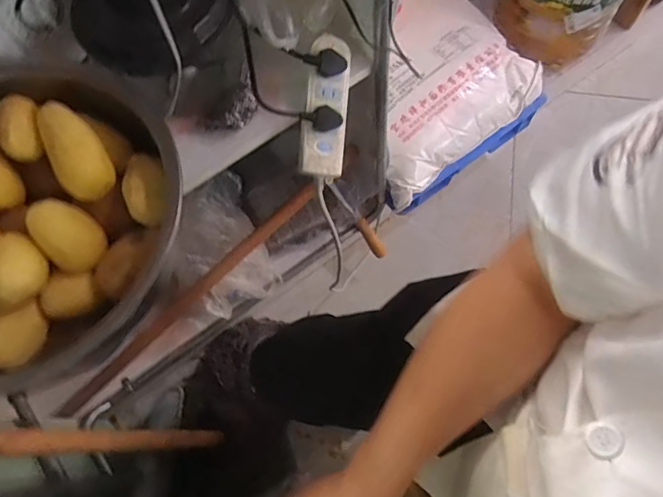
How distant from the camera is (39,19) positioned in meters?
0.590

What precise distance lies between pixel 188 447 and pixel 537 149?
44.23 inches

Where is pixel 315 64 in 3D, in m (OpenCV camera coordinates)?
(-0.018, -0.228, 0.620)

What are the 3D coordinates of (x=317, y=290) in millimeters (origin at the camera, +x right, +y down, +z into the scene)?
(-32, 102, 1186)

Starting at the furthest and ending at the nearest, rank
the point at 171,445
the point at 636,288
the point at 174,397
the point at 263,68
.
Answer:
the point at 174,397 → the point at 171,445 → the point at 263,68 → the point at 636,288

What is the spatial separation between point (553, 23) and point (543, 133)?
0.298 m

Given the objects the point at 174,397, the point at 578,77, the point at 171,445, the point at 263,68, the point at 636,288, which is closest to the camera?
the point at 636,288

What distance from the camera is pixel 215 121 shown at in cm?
63.8

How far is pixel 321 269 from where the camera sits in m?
1.174

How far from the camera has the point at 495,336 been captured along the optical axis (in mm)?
393

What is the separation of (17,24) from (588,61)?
1328mm

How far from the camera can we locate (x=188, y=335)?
3.487ft

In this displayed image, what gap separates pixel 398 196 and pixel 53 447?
0.729 m

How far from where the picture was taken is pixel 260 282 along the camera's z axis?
3.505ft

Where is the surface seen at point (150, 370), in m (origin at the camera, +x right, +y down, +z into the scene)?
(-0.381, 0.261, 1.053)

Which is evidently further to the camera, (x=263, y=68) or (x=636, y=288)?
(x=263, y=68)

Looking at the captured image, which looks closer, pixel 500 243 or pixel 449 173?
pixel 449 173

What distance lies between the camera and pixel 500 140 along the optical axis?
43.90 inches

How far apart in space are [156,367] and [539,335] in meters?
0.885

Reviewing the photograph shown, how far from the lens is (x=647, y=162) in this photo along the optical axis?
259 mm

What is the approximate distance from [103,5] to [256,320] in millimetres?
782

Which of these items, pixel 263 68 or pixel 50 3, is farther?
pixel 263 68

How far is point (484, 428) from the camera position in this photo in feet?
1.347
